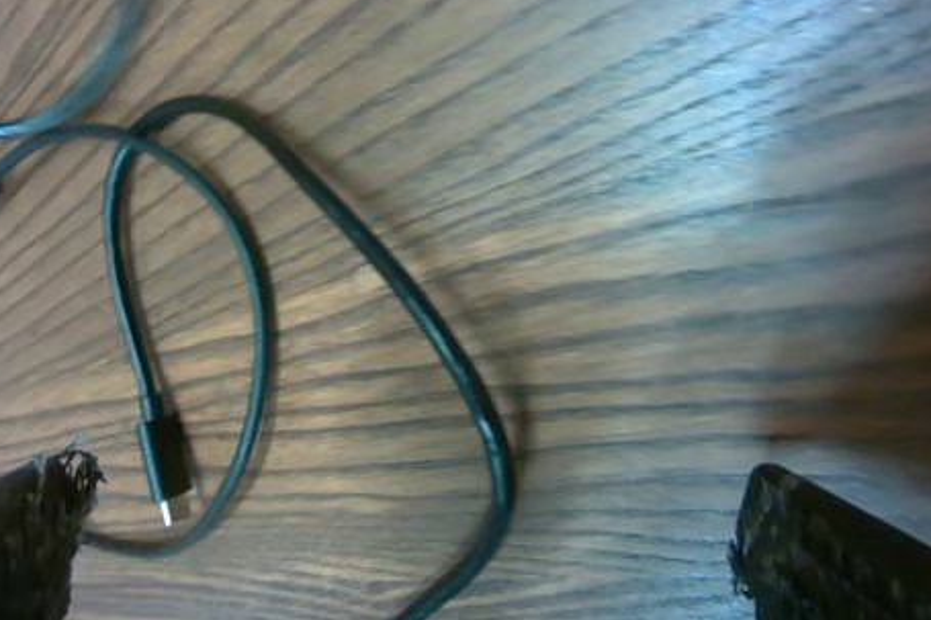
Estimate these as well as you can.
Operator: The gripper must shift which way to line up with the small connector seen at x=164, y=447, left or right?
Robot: Left
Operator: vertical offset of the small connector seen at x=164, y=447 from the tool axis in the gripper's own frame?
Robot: Down 6 centimeters
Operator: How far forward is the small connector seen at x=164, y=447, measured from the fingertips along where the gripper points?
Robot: 8 centimeters
